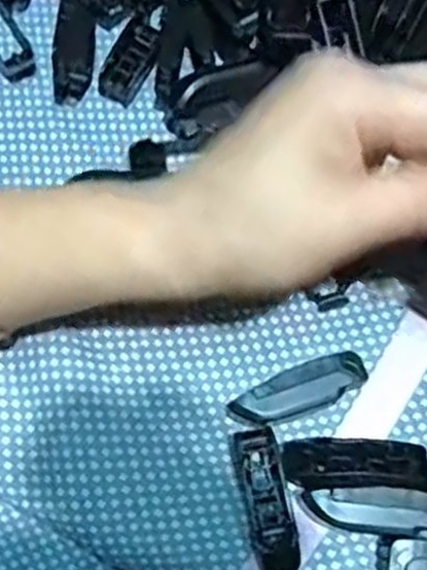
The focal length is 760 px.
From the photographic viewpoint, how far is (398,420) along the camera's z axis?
1.018 ft

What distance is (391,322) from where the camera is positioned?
325 millimetres

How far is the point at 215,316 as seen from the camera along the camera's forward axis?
1.064ft

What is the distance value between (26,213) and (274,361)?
0.121 metres

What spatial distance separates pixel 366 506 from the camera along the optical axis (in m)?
0.280

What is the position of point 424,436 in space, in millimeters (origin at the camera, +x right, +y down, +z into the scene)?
(87, 63, 307)

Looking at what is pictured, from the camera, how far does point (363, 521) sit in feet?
0.914

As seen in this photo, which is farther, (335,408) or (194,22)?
(194,22)

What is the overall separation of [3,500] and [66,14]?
0.224 m

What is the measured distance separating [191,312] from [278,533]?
10.0 centimetres

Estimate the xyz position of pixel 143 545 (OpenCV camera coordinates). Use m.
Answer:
(-0.032, 0.118, 0.329)

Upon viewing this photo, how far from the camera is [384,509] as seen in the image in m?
0.280

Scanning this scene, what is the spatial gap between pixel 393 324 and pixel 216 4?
16.0cm

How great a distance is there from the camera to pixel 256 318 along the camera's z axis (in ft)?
1.064

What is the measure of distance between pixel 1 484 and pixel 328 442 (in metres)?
0.157

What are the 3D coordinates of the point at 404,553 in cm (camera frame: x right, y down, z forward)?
(7.1, 10.0, 27.2)

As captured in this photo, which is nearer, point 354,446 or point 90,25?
point 354,446

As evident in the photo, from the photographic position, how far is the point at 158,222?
240mm

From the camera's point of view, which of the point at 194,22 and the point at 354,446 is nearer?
the point at 354,446

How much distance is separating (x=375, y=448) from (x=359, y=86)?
137mm

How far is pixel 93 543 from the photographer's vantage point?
0.344m
